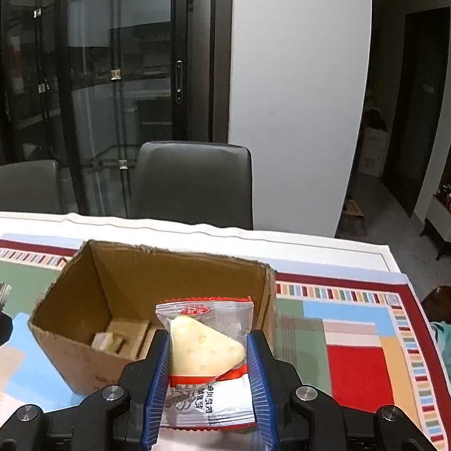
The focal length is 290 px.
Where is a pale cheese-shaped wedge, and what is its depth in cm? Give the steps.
Pixel: (205, 352)
Endpoints: (207, 325), (207, 377)
Size in the image = 377 - 325 = 52 px
Real size ≈ 2.1 cm
Depth = focal length * real size / size in the image = 290 * 2.1 / 52 = 11.7 cm
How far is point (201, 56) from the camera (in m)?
1.090
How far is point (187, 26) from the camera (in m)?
0.999
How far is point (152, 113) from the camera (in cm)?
131.7
